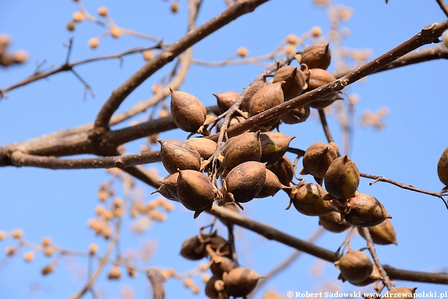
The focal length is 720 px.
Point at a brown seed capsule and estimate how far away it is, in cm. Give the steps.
Location: (366, 211)
Edge pixels: (350, 210), (391, 217)
Apparent size = √((391 − 350)² + (217 − 210)²) = 42 px
Physical size ≈ 3.4 cm
Depth = focal length × physical size / apparent size = 720 × 3.4 / 42 = 58.3 cm
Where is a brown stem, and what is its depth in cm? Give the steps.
Location: (376, 258)
Edge pixels: (363, 227), (389, 290)
Apparent size = √((389 − 363)² + (290 − 227)²) = 68 px
Physical size ≈ 6.5 cm
Depth = focal length × physical size / apparent size = 720 × 6.5 / 68 = 68.8 cm
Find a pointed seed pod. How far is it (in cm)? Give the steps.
Location: (312, 200)
Edge pixels: (296, 192), (335, 210)
Apparent size = √((335 − 296)² + (210 − 192)²) = 43 px
Physical size ≈ 3.7 cm
Depth = focal length × physical size / apparent size = 720 × 3.7 / 43 = 62.0 cm
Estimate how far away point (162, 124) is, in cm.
81.3
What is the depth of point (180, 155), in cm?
51.6
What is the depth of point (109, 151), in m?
0.825
